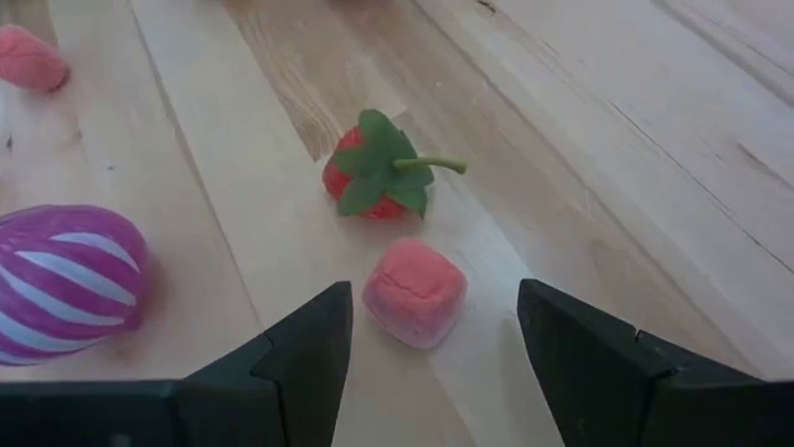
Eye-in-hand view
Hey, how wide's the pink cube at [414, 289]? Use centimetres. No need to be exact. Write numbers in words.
Three centimetres
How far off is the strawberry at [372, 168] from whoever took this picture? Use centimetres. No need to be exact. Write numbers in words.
Twelve centimetres
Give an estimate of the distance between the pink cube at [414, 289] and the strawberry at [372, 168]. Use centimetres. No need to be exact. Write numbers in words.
Four centimetres
